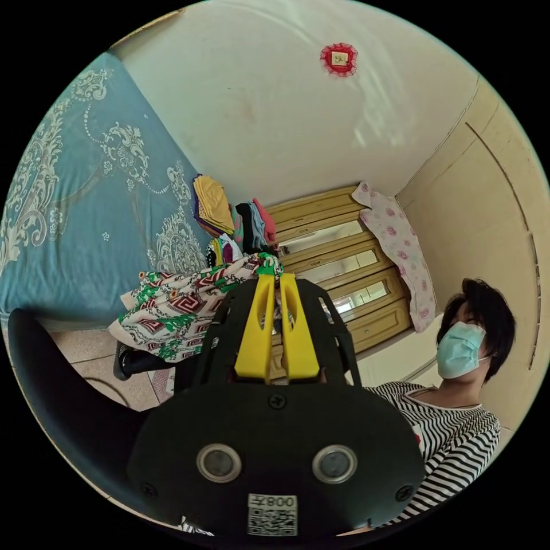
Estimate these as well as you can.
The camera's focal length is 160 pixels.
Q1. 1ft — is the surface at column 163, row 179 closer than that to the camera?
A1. no

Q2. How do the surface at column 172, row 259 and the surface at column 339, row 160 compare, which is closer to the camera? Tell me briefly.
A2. The surface at column 172, row 259 sits closer.

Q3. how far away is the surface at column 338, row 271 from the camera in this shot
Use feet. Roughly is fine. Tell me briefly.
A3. The surface at column 338, row 271 sits about 7ft away.

